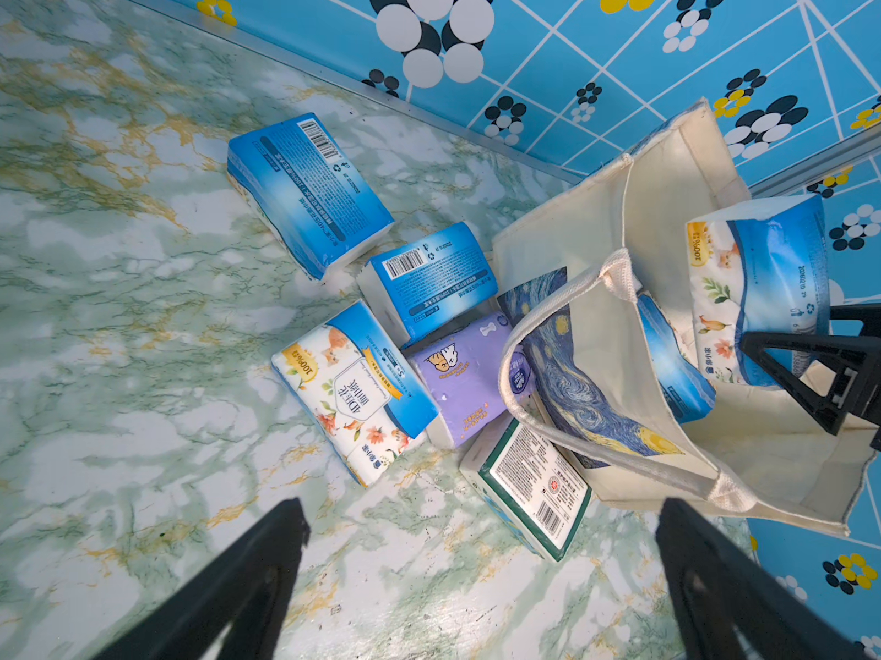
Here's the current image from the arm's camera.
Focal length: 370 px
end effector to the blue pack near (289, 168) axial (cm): 30.4
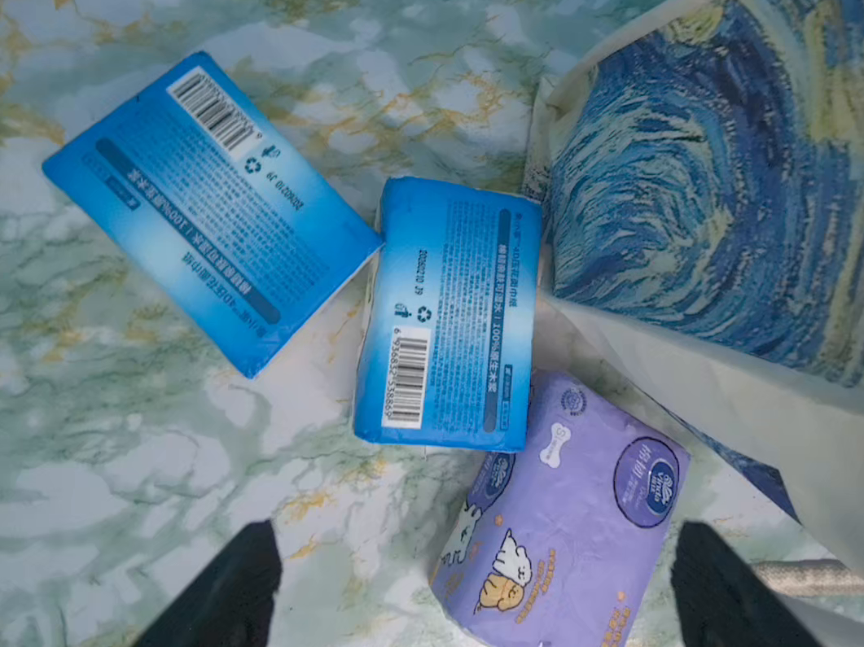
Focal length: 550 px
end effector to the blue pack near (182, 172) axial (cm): 18.4
